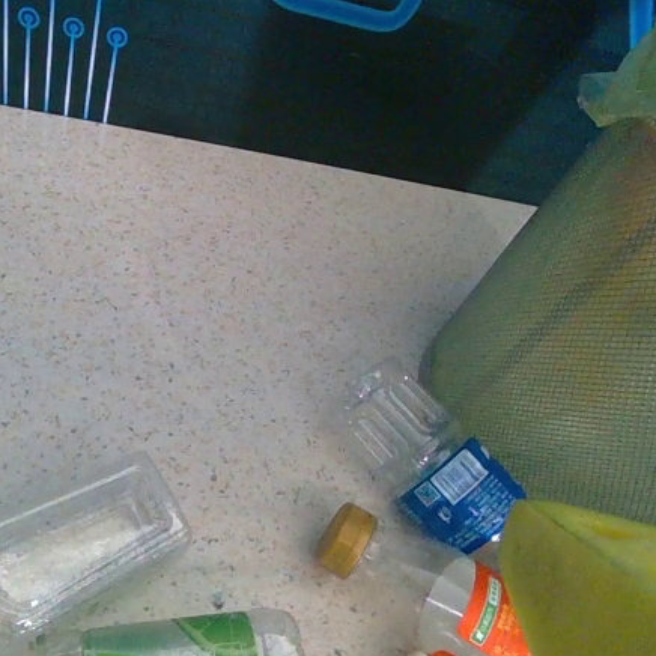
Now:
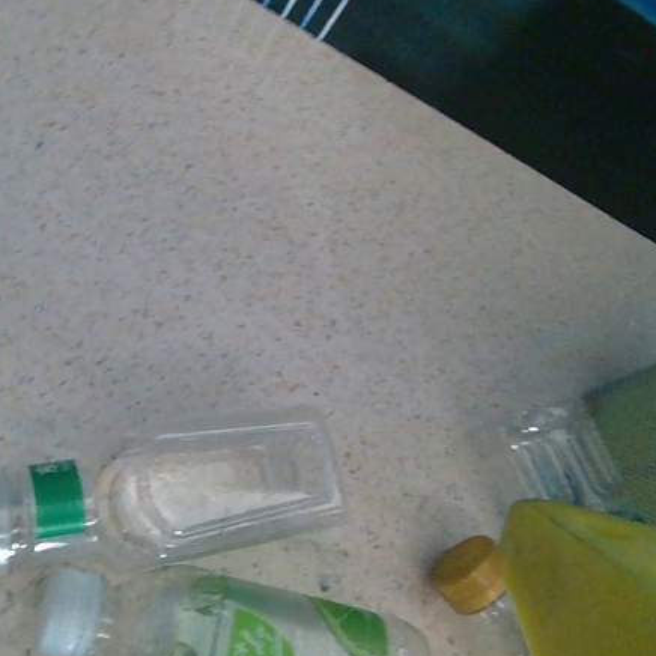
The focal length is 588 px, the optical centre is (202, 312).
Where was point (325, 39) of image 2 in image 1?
[109, 122]
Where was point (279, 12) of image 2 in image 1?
[60, 114]
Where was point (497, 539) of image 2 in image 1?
[375, 502]
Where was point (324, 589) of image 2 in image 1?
[218, 606]
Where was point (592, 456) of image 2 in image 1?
[415, 401]
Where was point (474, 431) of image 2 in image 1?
[331, 414]
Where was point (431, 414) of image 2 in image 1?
[285, 414]
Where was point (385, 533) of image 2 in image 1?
[267, 535]
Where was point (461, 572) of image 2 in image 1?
[329, 546]
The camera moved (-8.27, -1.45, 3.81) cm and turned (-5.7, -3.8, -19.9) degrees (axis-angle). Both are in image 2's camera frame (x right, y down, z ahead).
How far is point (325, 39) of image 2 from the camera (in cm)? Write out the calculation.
In image 1: (109, 122)
Lens distortion: small
With the camera's turn undone = (109, 122) rotated by (5.7, 3.8, 19.9) degrees = (228, 43)
Shift in x = 228 - 325 = -97 px
Pixels from centre = 228 - 202 = 26 px
Depth = (focal length × move right - pixels from centre × move ahead) / shift = (588 × (-8.27) - 26 × 3.81) / (-97) = (-4862.76 - 99.06) / (-97) = -4961.82 / (-97) = 51.2 cm
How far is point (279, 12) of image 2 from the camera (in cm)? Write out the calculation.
In image 1: (60, 114)
Lens distortion: small
With the camera's turn undone = (60, 114) rotated by (5.7, 3.8, 19.9) degrees = (183, 18)
Shift in x = 183 - 279 = -96 px
Pixels from centre = 183 - 202 = -19 px
Depth = (focal length × move right - pixels from centre × move ahead) / shift = (588 × (-8.27) - (-19) × 3.81) / (-96) = (-4862.76 - (-72.39)) / (-96) = -4790.37 / (-96) = 49.9 cm
